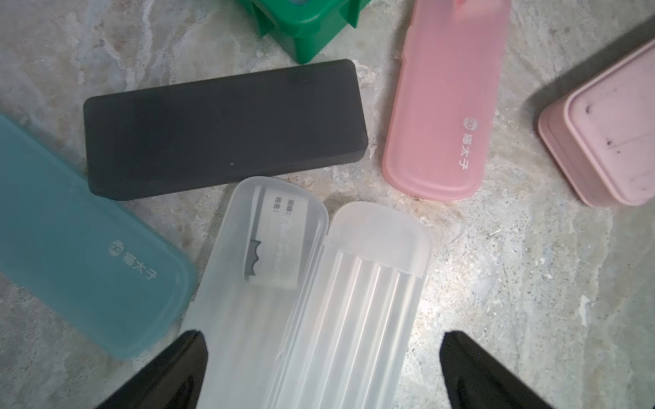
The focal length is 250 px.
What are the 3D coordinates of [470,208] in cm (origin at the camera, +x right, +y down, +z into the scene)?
(11.7, 0.3, 20.5)

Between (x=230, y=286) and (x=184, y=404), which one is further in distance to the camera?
(x=230, y=286)

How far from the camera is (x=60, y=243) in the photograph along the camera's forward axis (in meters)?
0.173

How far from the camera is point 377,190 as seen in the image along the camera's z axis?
206 mm

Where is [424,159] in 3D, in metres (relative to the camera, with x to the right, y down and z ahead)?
(0.076, -0.033, 0.195)

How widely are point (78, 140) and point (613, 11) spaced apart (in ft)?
1.520

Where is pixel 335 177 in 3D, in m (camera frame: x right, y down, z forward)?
(0.006, -0.021, 0.202)

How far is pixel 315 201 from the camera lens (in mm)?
191

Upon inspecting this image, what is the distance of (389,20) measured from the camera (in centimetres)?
21.8

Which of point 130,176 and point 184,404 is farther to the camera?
point 130,176

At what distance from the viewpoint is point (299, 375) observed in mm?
187

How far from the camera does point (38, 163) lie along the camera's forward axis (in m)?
0.175

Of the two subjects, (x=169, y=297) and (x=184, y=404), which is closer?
(x=184, y=404)

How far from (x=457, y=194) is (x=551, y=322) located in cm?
11.9

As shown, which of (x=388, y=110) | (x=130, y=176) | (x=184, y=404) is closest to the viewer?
(x=184, y=404)

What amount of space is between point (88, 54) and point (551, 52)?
1.282ft

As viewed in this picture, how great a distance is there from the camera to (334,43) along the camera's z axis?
0.214 m

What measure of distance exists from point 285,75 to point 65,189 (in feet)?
0.579

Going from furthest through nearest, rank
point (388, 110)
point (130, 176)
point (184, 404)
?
point (388, 110), point (130, 176), point (184, 404)

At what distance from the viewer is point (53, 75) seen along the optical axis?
0.647ft

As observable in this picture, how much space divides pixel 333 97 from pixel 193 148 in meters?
0.107

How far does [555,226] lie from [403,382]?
0.553 ft

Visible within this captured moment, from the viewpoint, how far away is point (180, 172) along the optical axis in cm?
17.4
